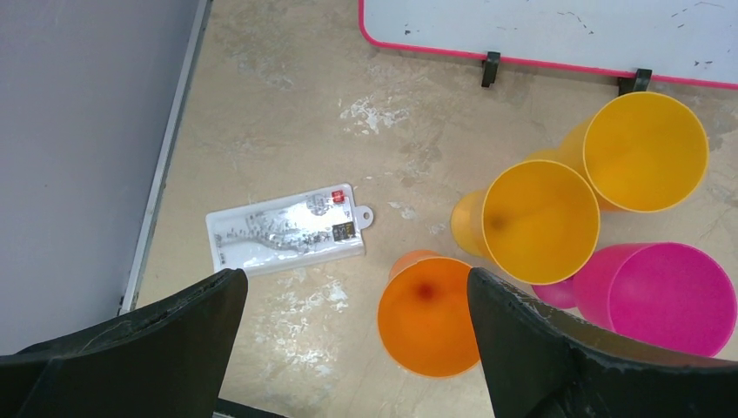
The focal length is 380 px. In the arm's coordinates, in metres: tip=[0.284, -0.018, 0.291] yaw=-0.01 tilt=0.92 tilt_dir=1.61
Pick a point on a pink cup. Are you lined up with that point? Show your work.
Pink cup: pixel (654, 292)
Going straight down, the gripper lands at: (381, 255)
Offset right in the picture ≈ 0.230 m
Offset up in the picture ≈ -0.027 m
Picture right, in the arm's axes = (cos(yaw), sin(yaw)) = (cos(-0.01), sin(-0.01)) = (1.000, -0.010)
Picture up, in the arm's axes = (-sin(yaw), cos(yaw)) = (0.010, 1.000)
Move = offset right * picture right + offset up * picture up = 0.230 * (1.000, -0.010) + (-0.027) * (0.010, 1.000) = (0.230, -0.029) m
New position = tip + move = (0.284, -0.018) + (0.230, -0.029) = (0.514, -0.047) m
Length of the move = sqrt(0.230^2 + (-0.029)^2) = 0.232 m
Lined up (within 0.02 m)? 0.232 >= 0.02, so no
